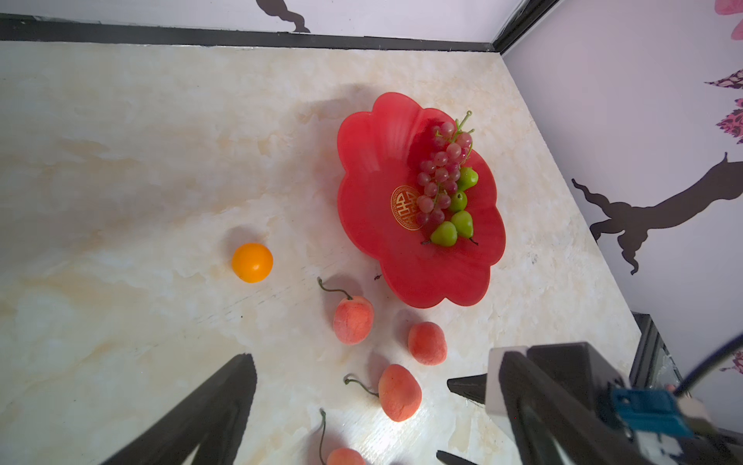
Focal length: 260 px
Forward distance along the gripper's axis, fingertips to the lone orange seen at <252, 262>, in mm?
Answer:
Roughly 119 mm
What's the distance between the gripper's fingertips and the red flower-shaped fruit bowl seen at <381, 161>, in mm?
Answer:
Roughly 283 mm
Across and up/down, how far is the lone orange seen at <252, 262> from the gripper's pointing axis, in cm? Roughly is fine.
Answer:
Left 10 cm, then down 4 cm
